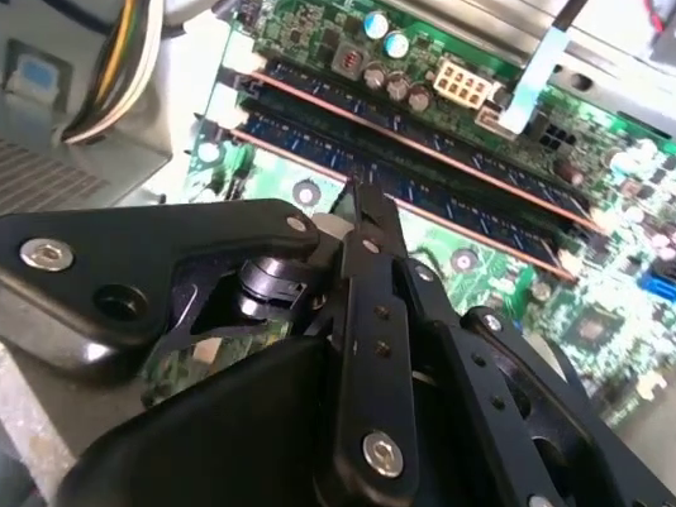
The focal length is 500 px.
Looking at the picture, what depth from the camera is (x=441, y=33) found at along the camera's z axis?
0.178 metres

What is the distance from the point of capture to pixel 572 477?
89 millimetres

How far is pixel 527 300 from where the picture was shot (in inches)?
8.94

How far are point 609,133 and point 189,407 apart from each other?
0.187 metres

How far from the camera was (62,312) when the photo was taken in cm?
6.3

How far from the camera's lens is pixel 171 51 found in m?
0.195

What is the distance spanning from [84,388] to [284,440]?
0.027m

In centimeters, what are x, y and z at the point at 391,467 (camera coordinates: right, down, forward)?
(0.7, 2.6, 6.2)

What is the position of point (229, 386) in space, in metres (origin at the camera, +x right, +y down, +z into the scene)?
(-0.015, 0.019, 0.072)

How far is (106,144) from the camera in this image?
20.3 cm

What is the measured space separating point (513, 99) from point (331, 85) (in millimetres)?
64

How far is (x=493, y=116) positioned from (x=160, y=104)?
0.439 ft

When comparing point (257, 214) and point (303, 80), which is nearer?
point (257, 214)

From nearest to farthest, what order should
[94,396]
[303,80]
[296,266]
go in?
[94,396]
[296,266]
[303,80]

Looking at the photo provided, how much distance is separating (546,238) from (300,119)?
109 millimetres

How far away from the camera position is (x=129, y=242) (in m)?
0.080

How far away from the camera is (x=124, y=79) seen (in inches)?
7.42

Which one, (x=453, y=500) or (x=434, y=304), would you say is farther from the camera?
(x=434, y=304)

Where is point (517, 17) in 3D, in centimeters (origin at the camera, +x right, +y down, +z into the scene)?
(6.9, -9.1, 18.6)

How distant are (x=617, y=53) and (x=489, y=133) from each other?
0.059 m

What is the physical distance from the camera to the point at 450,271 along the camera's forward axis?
222 mm

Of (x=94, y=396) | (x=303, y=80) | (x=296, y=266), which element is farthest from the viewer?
(x=303, y=80)

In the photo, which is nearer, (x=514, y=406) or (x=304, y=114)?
(x=514, y=406)
